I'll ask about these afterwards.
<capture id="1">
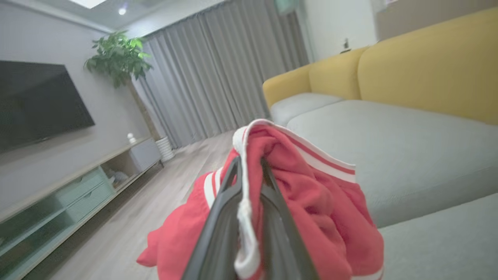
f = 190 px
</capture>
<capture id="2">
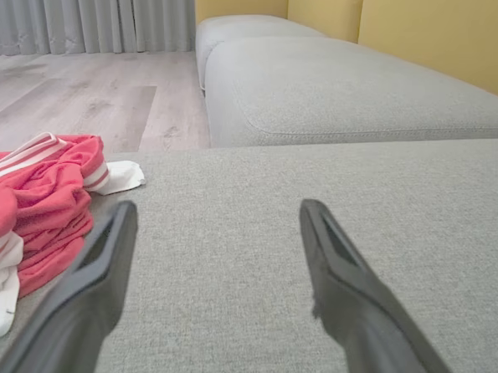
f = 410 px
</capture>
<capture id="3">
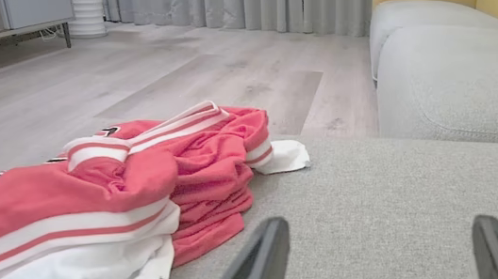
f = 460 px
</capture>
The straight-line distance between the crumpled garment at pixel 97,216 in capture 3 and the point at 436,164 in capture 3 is 0.27 m.
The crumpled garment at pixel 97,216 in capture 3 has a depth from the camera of 0.27 m.
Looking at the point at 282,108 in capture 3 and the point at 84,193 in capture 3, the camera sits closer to the point at 84,193 in capture 3.
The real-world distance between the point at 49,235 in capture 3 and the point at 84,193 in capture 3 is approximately 0.03 m.
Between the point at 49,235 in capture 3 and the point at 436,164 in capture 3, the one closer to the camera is the point at 49,235 in capture 3.
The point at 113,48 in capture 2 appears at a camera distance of 3.65 m.
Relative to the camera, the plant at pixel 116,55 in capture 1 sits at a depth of 2.50 m.
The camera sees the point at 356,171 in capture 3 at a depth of 0.39 m.
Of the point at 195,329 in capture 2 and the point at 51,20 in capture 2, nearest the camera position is the point at 195,329 in capture 2.
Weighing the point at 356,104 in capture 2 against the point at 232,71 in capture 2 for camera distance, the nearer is the point at 356,104 in capture 2.
